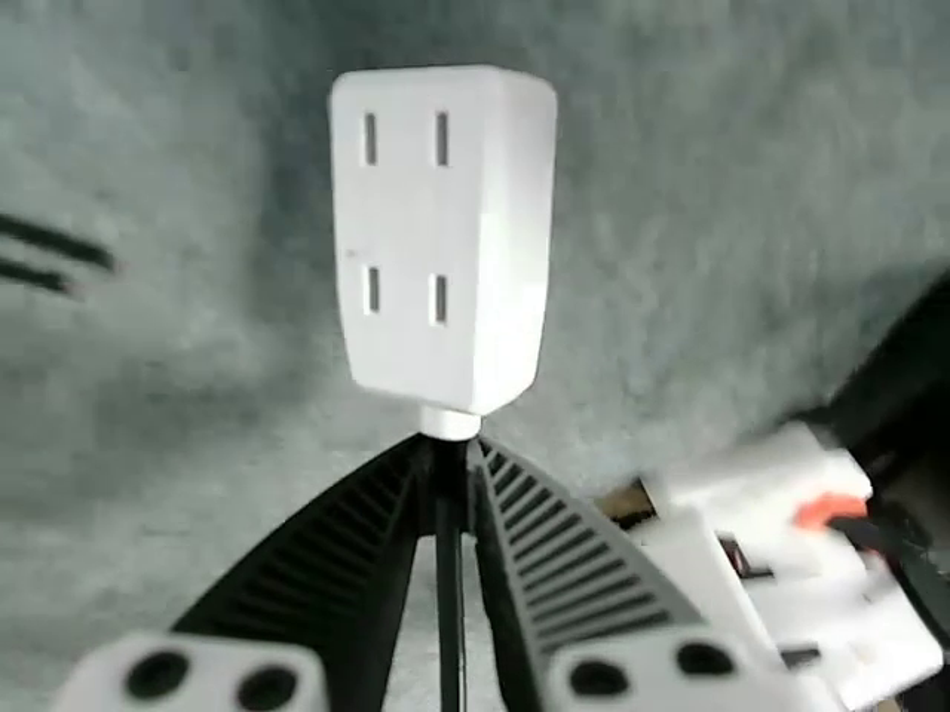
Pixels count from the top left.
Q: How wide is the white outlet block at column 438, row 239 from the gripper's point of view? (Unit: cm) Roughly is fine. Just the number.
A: 3
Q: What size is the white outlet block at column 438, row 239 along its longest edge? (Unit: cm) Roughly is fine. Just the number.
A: 6
